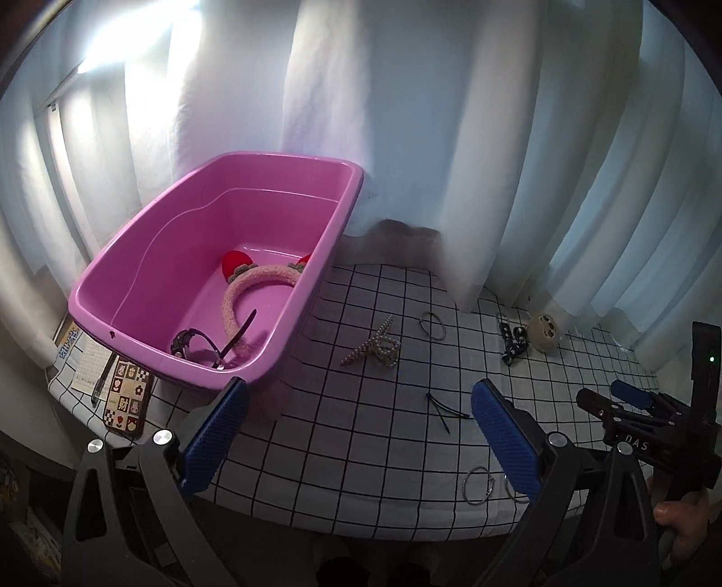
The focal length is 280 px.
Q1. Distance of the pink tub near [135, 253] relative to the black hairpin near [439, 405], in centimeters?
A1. 43.8 cm.

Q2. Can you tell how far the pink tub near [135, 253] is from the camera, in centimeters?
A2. 25.0 cm.

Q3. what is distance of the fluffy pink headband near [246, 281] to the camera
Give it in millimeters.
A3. 409 mm.

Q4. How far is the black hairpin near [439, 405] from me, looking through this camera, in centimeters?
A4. 34.7 cm.

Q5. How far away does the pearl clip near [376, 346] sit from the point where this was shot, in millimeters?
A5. 365 mm.

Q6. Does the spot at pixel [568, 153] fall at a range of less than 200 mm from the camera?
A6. Nope.

